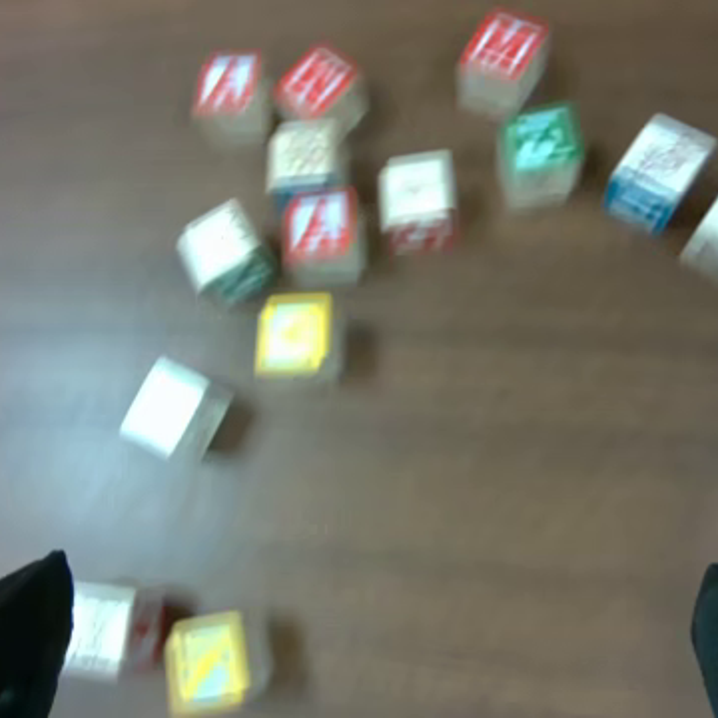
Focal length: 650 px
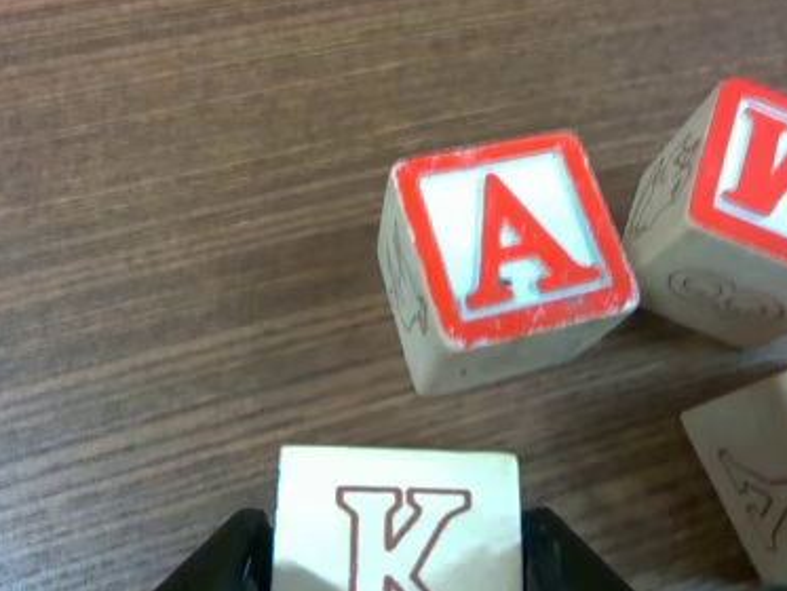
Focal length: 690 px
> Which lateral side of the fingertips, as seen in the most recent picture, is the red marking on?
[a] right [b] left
a
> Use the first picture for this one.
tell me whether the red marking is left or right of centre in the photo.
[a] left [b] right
b
